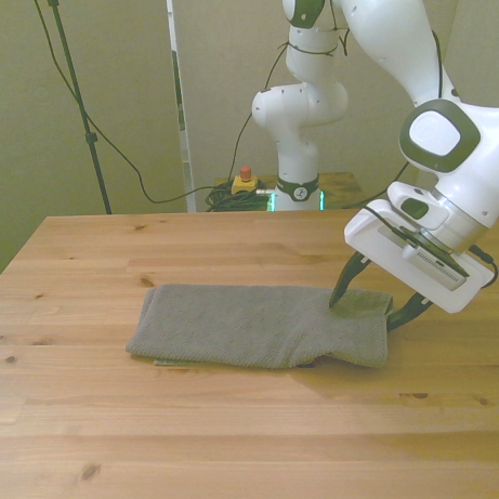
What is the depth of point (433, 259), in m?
0.574
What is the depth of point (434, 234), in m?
0.537
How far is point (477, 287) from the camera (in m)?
0.573
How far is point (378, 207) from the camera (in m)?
0.556
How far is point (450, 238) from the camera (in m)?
0.532
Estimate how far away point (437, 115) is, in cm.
53.9
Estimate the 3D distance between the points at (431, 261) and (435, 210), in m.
0.081
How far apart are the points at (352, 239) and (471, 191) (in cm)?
15.4
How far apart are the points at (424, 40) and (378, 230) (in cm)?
31.0
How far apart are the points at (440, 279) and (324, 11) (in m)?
0.511
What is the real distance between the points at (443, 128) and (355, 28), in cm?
24.4
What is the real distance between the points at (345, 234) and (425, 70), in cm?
30.8
